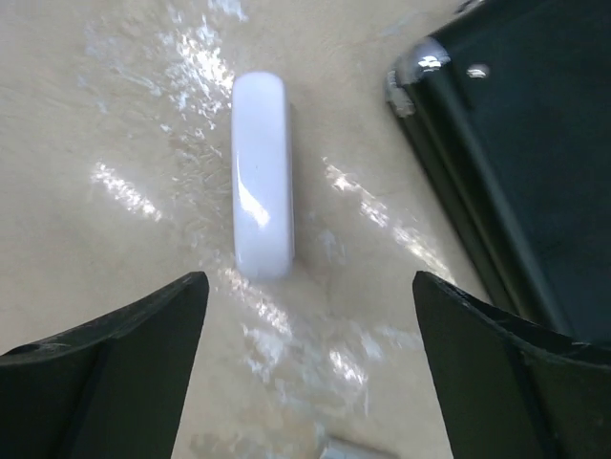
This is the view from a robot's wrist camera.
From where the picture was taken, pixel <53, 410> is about 0.062 metres away.
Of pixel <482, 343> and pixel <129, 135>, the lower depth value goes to pixel <482, 343>.
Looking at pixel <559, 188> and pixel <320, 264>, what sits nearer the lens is pixel <559, 188>.
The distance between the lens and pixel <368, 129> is 0.224 metres.
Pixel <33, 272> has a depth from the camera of 0.230 metres.
